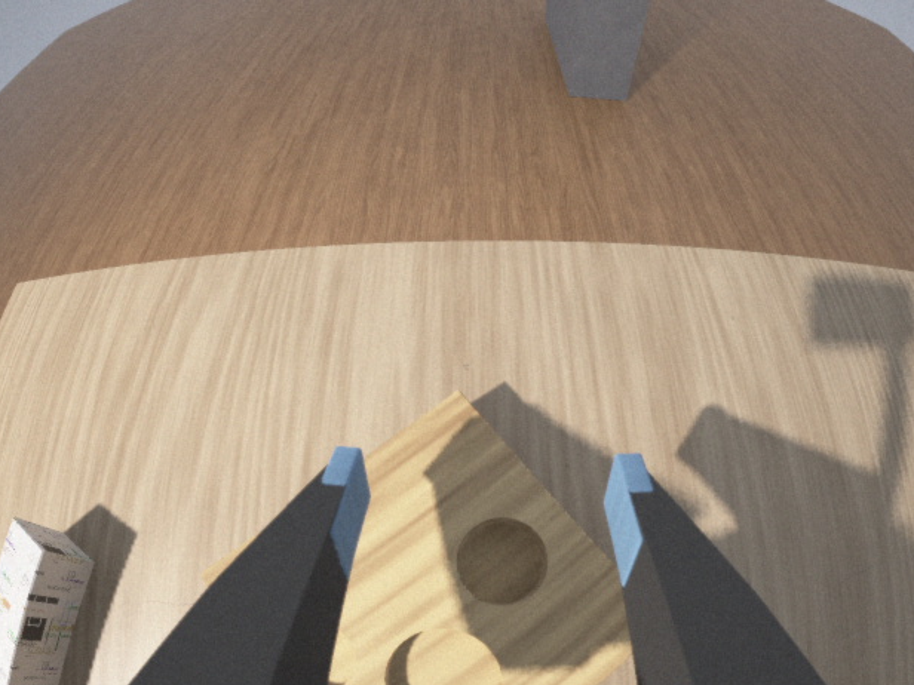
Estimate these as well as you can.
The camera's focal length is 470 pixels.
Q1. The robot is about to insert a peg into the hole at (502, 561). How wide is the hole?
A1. ~3.1 centimeters

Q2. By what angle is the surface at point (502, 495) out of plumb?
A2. ~90°

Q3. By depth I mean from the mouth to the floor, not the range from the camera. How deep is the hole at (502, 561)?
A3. ~1.6 centimeters

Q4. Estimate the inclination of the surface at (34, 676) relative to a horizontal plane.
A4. ~90°

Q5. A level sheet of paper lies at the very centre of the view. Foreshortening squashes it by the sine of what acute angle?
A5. ~60°

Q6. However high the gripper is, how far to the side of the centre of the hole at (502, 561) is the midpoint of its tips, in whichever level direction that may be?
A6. ~2.3 centimeters

